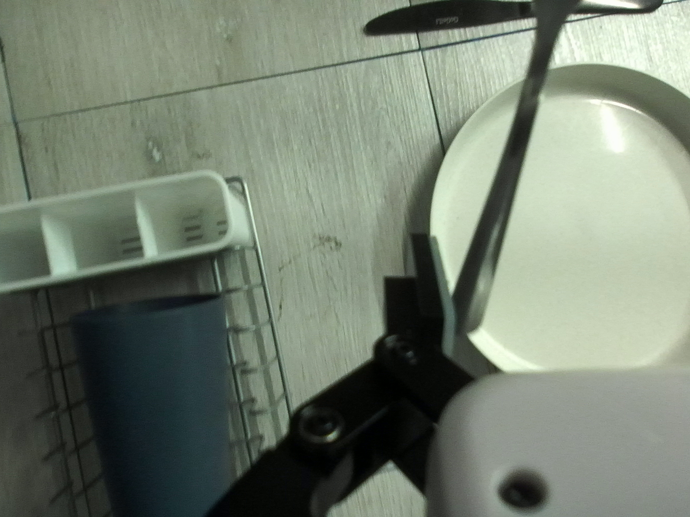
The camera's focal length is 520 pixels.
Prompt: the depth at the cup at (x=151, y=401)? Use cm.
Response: ~29.4 centimeters

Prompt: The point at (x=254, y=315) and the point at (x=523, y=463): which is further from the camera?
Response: the point at (x=254, y=315)

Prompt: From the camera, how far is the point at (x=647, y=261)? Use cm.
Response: ~39.5 centimeters

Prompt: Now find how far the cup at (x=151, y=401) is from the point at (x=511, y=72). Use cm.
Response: ~34.7 centimeters

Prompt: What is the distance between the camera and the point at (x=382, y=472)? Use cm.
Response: ~38.8 centimeters

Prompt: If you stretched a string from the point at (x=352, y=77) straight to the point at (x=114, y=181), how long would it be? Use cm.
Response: ~19.4 centimeters

